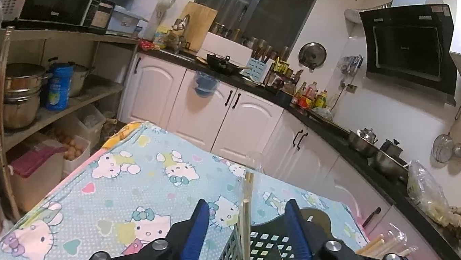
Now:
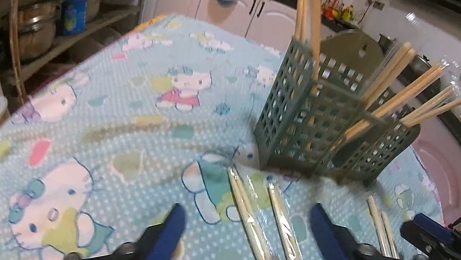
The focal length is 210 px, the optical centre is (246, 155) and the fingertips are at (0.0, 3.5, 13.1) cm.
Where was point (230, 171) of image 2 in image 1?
out of view
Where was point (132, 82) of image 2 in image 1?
[100, 228]
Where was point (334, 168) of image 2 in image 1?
out of view
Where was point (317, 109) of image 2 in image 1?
out of view
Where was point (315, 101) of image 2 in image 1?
out of view
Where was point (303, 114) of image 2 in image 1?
out of view
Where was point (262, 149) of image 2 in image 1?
out of view
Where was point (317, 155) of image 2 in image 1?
out of view
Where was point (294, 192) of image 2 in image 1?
out of view
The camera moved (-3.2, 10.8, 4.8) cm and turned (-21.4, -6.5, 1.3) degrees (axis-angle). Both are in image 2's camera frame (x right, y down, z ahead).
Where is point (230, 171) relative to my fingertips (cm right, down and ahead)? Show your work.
In image 1: out of view, so can't triangulate
Depth: about 19.3 cm
Right of the camera = (x - centre x) * depth / focal length = (230 - 246) * 19.3 / 210 = -1.5 cm
Down from the camera = (y - centre y) * depth / focal length = (171 - 155) * 19.3 / 210 = 1.5 cm
Offset = (right, down, depth) - fingertips = (-1.5, 1.5, 19.3) - (0.0, 3.5, 13.1) = (-1.5, -2.0, 6.2) cm
If I closed now, would that point be between the fingertips? no
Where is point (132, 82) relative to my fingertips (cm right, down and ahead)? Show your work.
In image 1: (100, 228)
Lens distortion: too large to triangulate
Depth: about 23.3 cm
Right of the camera: about -14.9 cm
Down from the camera: about -9.5 cm
Offset = (right, down, depth) - fingertips = (-14.9, -9.5, 23.3) - (0.0, 3.5, 13.1) = (-14.9, -13.0, 10.2) cm
If I closed now, would that point be between the fingertips? no
